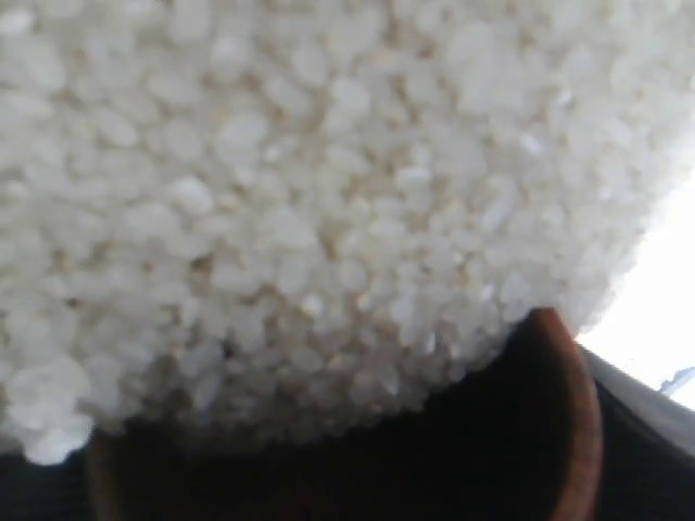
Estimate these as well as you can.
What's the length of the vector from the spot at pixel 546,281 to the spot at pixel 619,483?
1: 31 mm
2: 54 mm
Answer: 1
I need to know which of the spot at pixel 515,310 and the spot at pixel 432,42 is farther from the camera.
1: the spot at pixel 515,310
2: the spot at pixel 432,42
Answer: 1
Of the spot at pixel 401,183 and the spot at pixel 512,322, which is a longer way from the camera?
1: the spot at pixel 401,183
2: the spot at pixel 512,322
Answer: 2
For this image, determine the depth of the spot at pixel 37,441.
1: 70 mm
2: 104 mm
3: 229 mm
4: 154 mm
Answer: 1
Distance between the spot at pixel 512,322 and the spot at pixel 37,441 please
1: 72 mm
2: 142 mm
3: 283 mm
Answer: 1
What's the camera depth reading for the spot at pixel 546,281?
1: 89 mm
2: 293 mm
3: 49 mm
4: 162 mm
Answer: 1
